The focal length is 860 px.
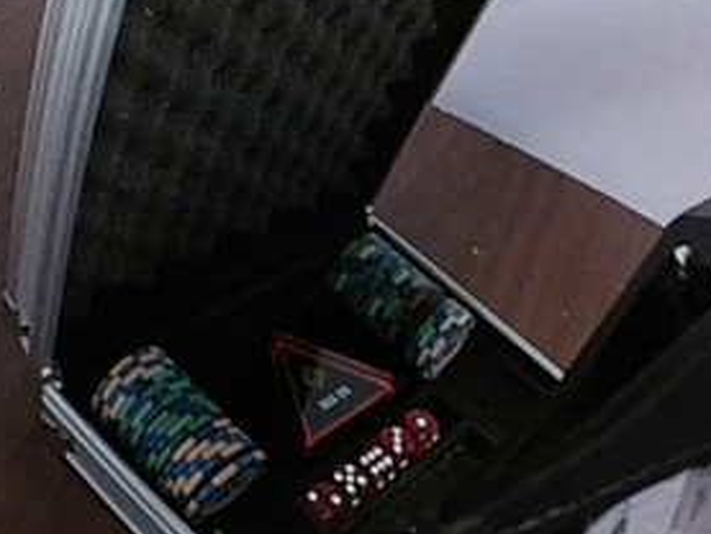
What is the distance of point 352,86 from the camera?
37.4cm

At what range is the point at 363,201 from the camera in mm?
440

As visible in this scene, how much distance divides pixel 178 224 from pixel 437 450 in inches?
5.90

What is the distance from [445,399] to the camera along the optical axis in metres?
0.403

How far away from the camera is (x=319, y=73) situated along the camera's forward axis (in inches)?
13.59

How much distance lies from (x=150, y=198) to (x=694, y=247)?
228 mm

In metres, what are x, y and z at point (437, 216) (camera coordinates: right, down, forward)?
(0.051, -0.031, 0.541)

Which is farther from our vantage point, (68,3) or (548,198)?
(548,198)

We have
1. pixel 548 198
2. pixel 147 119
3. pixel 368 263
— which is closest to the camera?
pixel 147 119

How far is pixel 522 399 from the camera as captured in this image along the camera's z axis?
412 mm

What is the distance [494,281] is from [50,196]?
0.305 m

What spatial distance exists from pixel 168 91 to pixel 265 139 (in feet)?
0.238

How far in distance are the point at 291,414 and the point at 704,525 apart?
0.284 m

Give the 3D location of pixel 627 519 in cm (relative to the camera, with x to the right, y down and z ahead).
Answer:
(3.7, 3.5, 11.1)

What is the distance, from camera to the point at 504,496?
125 mm

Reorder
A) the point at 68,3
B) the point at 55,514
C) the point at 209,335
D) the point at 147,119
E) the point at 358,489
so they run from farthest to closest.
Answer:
the point at 209,335 → the point at 358,489 → the point at 55,514 → the point at 147,119 → the point at 68,3

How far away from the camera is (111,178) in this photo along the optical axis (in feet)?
0.969

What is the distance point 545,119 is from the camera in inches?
26.65

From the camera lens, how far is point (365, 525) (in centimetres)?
34.3

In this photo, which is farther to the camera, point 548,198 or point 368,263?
point 548,198

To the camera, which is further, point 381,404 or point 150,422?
point 381,404

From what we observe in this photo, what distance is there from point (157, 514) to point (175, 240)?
11.4 cm

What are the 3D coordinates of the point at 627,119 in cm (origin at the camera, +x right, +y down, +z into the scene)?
(20.9, -12.0, 64.9)
